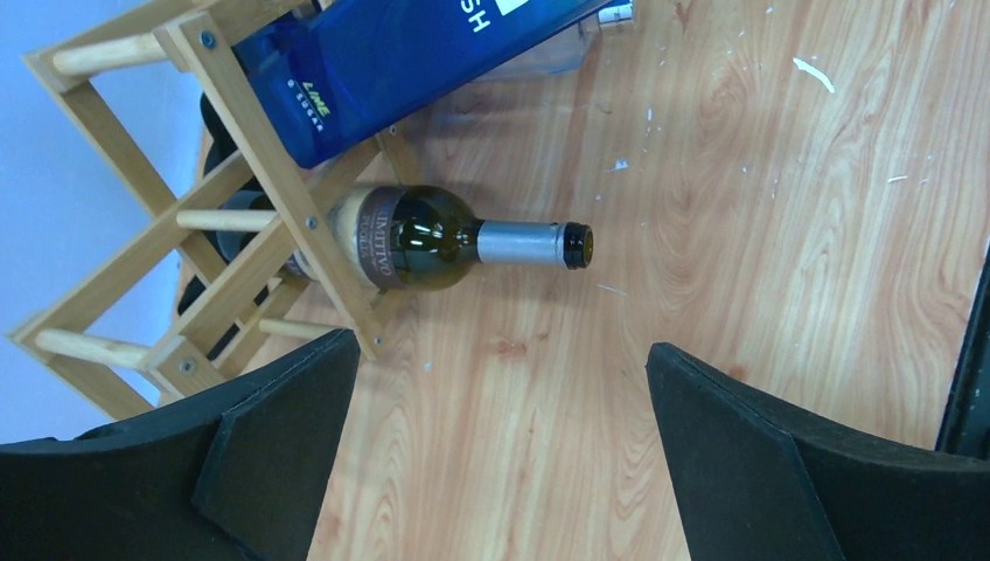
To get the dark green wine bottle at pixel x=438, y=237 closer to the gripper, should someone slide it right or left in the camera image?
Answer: Right.
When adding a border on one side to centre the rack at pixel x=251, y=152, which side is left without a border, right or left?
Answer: Right.
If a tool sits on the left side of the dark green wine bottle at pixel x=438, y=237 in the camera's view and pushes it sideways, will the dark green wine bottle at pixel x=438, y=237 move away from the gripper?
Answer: No.
